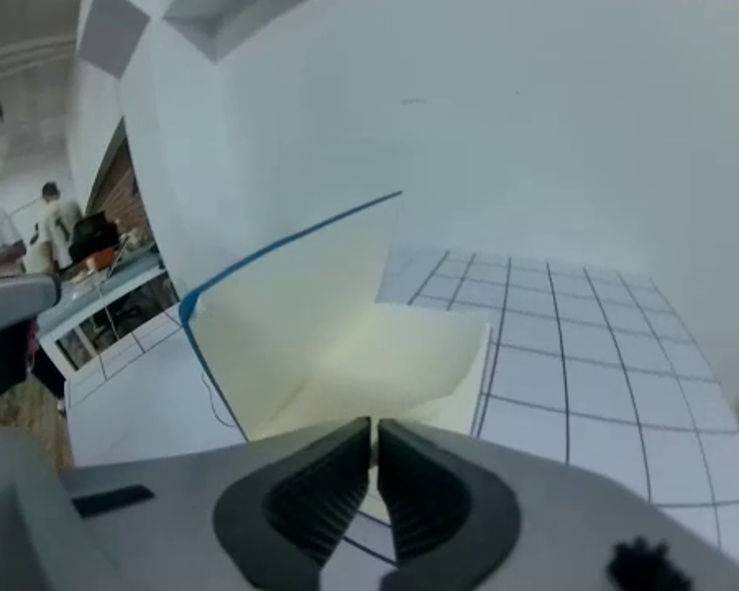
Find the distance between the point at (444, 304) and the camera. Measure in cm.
31.9

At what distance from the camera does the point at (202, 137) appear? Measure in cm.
56.3

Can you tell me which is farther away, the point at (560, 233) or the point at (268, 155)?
point at (268, 155)

